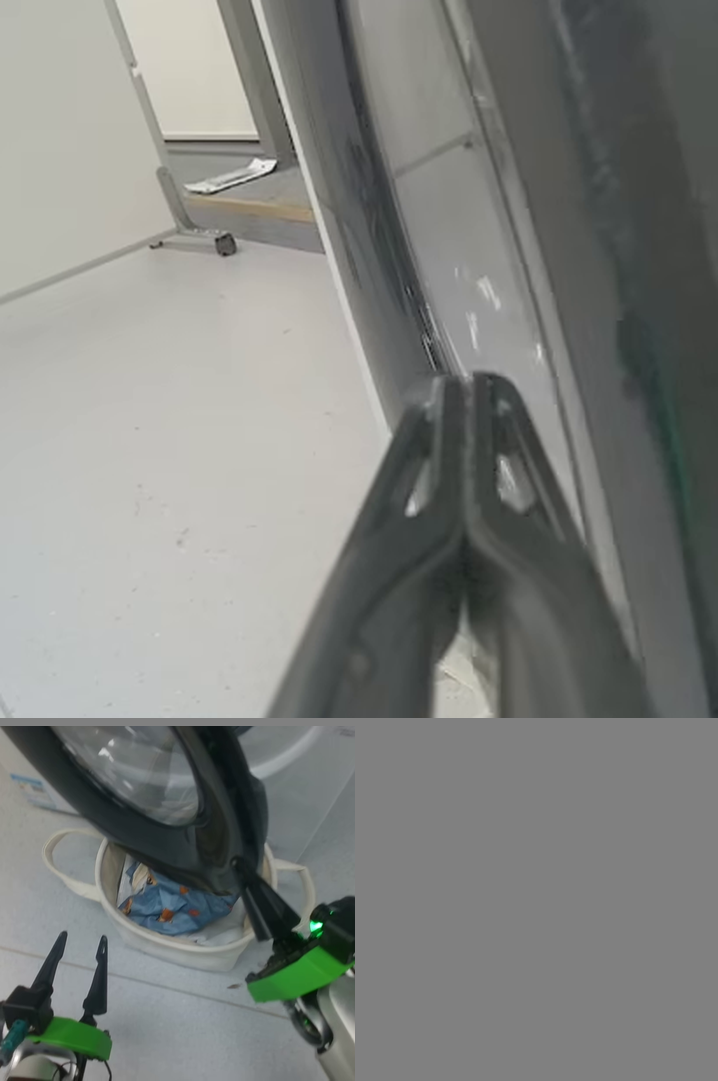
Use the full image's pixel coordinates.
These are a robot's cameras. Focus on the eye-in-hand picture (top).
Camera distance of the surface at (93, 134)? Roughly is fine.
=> 205 centimetres
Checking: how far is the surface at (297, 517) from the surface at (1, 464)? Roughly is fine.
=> 60 centimetres
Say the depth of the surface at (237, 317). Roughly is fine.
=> 177 centimetres
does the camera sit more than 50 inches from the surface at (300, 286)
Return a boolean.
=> True
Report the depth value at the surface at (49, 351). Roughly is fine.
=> 186 centimetres
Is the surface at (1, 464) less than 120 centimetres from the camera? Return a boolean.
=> False
